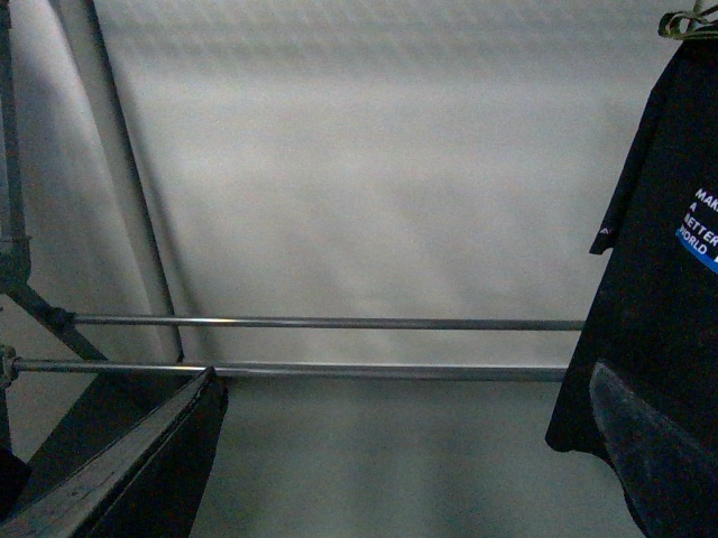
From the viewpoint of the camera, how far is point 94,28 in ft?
3.484

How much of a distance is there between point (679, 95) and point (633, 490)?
2.360 feet

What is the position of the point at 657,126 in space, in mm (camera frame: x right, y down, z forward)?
(440, -219, 651)

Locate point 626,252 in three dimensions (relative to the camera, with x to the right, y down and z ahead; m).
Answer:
(0.437, -0.036, 0.725)

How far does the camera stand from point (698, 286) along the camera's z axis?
0.622 metres

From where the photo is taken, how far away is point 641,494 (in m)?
0.084

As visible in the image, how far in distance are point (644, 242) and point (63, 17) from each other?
49.76 inches

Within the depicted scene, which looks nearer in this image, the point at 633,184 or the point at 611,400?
the point at 611,400

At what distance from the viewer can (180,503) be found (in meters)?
0.082

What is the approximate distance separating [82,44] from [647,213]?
1.234m

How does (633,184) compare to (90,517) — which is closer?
(90,517)

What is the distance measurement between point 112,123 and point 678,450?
4.382 feet

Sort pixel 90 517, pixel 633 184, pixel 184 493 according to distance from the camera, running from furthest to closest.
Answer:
pixel 633 184
pixel 184 493
pixel 90 517

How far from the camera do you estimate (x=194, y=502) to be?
0.085 m

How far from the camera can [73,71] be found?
1.032m

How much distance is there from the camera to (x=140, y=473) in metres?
0.069

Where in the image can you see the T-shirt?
(662, 281)

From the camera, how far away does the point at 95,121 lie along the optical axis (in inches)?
42.76
